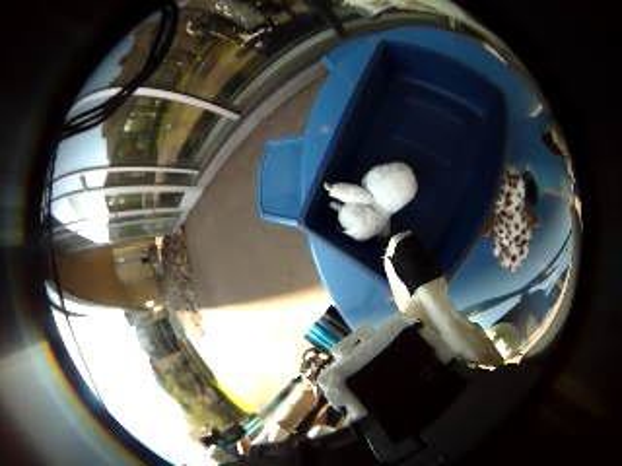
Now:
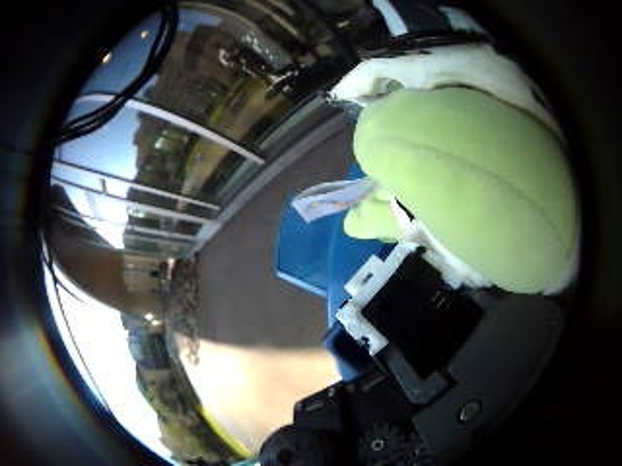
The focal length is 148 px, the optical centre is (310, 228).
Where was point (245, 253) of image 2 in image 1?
[230, 212]
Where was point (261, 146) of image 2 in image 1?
[235, 102]
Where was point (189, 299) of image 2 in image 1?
[183, 273]
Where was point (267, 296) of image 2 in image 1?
[256, 248]
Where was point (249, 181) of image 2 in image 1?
[226, 139]
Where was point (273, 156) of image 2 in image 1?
[247, 110]
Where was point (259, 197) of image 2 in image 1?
[237, 153]
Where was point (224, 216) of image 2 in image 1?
[204, 180]
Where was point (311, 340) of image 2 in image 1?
[303, 283]
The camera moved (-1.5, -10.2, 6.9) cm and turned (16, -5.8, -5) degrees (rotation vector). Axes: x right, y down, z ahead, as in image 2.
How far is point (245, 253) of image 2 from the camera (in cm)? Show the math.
In image 1: (230, 212)
Lens distortion: small
Without the rotation = (230, 212) rotated by (-16, 5.8, 5) degrees = (248, 247)
Shift in y = 247 - 253 = -6 px, too small to triangulate
Depth ~ 180.9 cm
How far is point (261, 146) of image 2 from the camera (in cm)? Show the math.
In image 1: (235, 102)
Lens distortion: too large to triangulate
Depth ~ 145.4 cm
